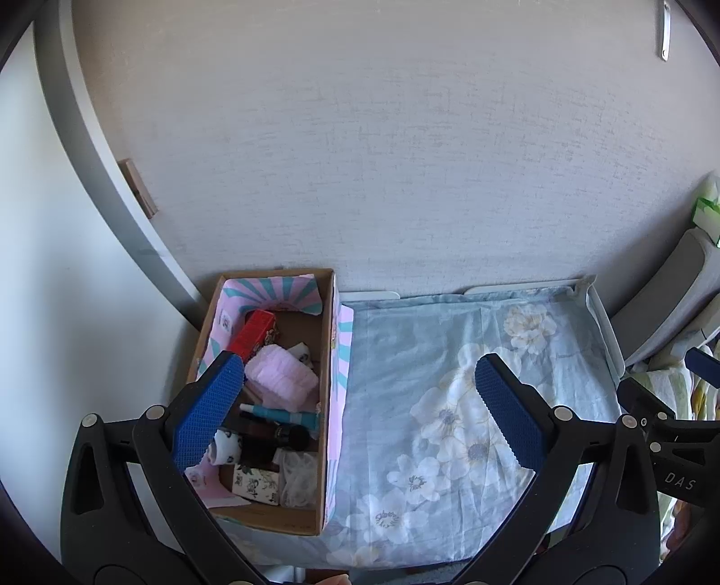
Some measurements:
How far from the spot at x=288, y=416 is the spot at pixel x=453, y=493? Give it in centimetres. About 23.8 cm
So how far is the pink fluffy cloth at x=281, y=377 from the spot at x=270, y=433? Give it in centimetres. About 7.8 cm
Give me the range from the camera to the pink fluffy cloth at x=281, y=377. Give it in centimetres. About 32.1 cm
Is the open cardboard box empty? No, it has several items inside.
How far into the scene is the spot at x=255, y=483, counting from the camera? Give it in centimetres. About 26.6 cm
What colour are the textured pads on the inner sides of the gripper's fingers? Blue
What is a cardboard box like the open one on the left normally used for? Storing or carrying things
